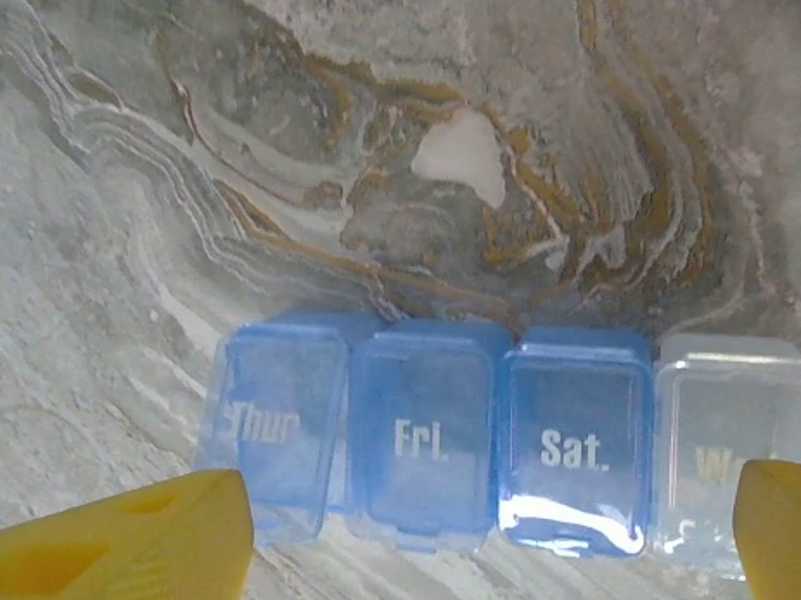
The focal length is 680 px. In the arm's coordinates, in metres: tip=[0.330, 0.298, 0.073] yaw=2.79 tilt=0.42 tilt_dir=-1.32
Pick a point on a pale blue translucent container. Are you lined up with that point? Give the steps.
Pale blue translucent container: at (431, 433)
Spot straight below the gripper: (534, 417)
Gap right in the picture ≈ -0.020 m
Gap up in the picture ≈ -0.004 m
Picture right, in the arm's axes = (cos(yaw), sin(yaw)) = (cos(2.79), sin(2.79)) = (-0.939, 0.344)
Picture up, in the arm's axes = (-sin(yaw), cos(yaw)) = (-0.344, -0.939)
Move = gap right × picture right + gap up × picture up = -0.020 × (-0.939, 0.344) + (-0.004) × (-0.344, -0.939) = (0.020, -0.003) m
Goal = tip + move = (0.330, 0.298) + (0.020, -0.003) = (0.350, 0.295) m
Distance to move = √(0.020² + (-0.003)²) = 0.02022 m
Lined up (within 0.02 m)? 0.02022 ≥ 0.02, so no
